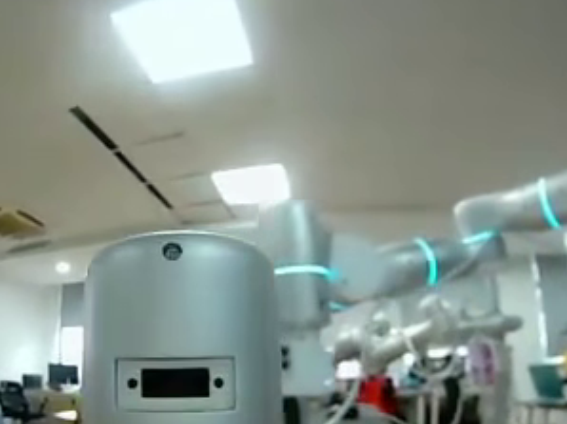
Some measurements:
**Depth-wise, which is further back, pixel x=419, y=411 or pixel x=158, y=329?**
Pixel x=419, y=411

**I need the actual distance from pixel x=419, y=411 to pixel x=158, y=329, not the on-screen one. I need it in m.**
4.74 m

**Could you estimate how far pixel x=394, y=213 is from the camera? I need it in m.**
4.29 m

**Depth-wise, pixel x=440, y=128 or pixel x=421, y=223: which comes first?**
Pixel x=440, y=128

